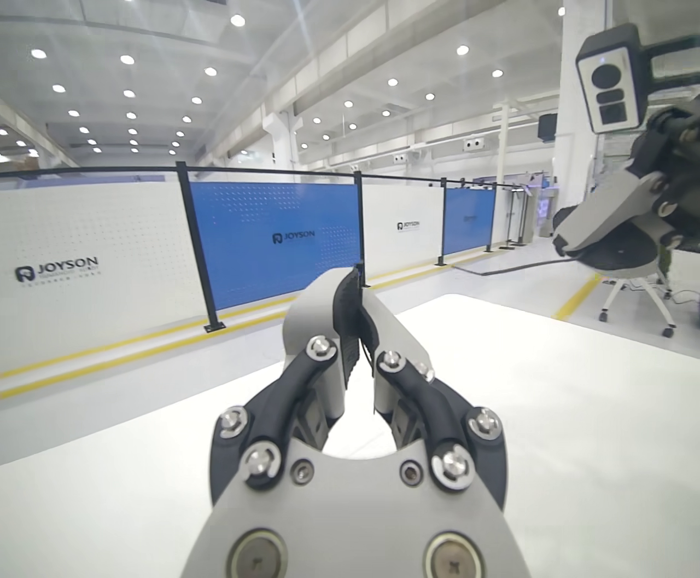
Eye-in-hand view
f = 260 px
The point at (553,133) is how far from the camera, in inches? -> roughly 145.7 inches
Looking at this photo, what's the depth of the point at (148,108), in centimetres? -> roughly 484.2 centimetres
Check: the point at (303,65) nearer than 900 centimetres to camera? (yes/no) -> yes
